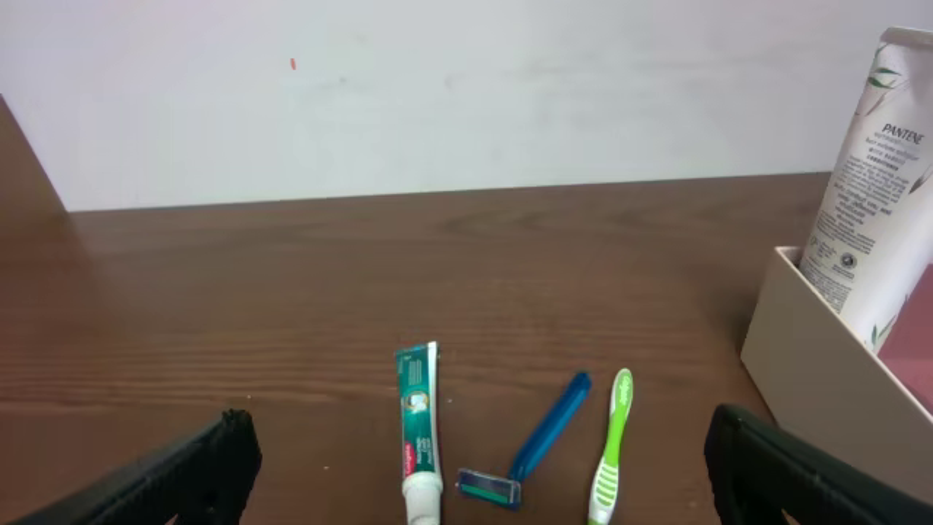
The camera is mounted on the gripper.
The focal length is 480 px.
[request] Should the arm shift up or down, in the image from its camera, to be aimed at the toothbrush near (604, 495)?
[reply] Down
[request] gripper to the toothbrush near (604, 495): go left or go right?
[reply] Right
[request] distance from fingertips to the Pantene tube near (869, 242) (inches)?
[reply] 9.5 in
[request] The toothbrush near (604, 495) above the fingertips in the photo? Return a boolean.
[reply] False
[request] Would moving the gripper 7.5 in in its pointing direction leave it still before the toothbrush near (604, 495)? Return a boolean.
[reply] False
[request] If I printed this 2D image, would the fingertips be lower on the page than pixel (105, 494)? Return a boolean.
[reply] False
